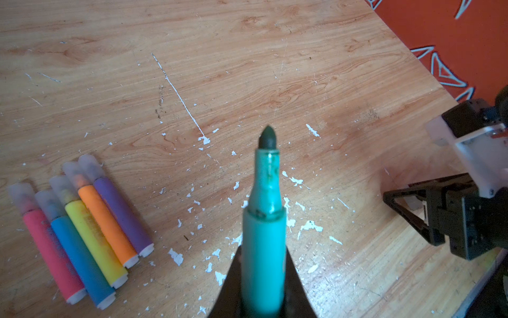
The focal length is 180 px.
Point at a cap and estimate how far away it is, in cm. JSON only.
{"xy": [87, 161], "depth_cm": 21.0}
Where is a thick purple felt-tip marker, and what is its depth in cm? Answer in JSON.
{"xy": [129, 223], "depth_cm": 19.6}
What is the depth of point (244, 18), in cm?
37.4
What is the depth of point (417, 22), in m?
0.480
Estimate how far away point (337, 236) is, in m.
0.245
